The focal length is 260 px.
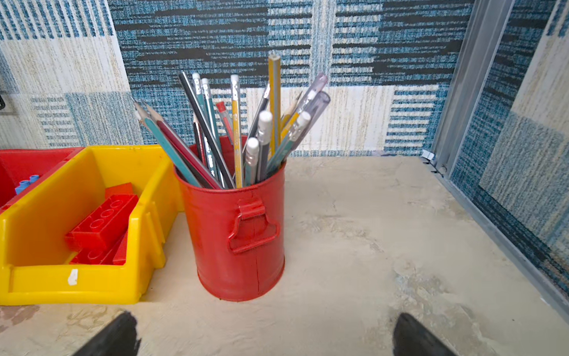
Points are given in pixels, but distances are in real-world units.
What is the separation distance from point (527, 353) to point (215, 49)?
49.0 cm

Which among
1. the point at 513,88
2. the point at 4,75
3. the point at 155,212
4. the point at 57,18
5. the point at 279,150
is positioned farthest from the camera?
the point at 4,75

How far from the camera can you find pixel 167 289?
0.24 meters

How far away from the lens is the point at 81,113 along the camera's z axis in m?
0.47

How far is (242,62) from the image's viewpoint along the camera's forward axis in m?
0.44

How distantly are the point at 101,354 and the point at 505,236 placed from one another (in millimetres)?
474

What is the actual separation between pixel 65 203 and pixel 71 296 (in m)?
0.11

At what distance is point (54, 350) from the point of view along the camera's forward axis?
19.6cm

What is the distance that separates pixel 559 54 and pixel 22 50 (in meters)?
0.77

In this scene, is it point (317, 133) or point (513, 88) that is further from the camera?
point (317, 133)

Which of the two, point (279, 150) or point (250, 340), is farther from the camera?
point (250, 340)

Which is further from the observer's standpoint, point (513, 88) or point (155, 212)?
point (513, 88)

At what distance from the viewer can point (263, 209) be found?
0.19 metres

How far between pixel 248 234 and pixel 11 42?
55.3 centimetres

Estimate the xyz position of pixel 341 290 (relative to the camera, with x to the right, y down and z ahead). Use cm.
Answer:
(5.3, 10.0, 25.2)

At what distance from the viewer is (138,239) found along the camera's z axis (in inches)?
8.23

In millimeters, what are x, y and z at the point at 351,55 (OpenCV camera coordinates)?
(105, -184, 436)

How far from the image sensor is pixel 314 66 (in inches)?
17.42

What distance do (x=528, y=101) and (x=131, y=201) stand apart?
486 mm

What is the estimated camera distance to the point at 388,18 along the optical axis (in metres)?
0.41

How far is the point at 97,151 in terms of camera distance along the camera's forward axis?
0.31 meters

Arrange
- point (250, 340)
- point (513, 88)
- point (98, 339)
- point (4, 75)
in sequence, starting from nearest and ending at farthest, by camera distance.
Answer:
point (98, 339) < point (250, 340) < point (513, 88) < point (4, 75)

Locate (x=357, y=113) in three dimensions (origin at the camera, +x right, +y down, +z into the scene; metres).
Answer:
(0.126, -0.105, 0.477)
